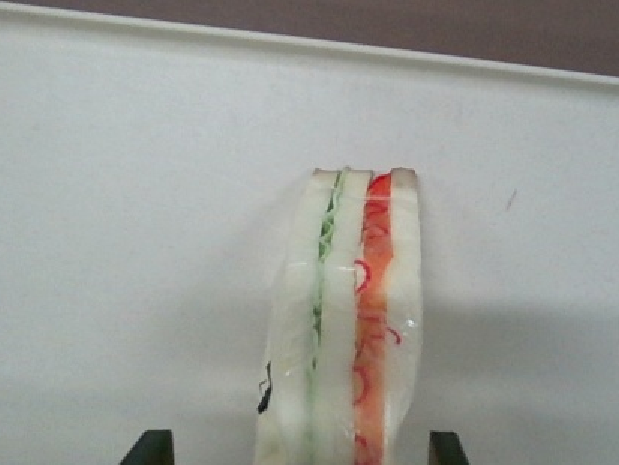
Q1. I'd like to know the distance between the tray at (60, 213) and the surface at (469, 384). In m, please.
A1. approx. 0.198 m

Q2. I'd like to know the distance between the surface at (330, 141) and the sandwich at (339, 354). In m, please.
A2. approx. 0.111 m

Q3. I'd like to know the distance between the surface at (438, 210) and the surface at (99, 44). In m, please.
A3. approx. 0.163 m

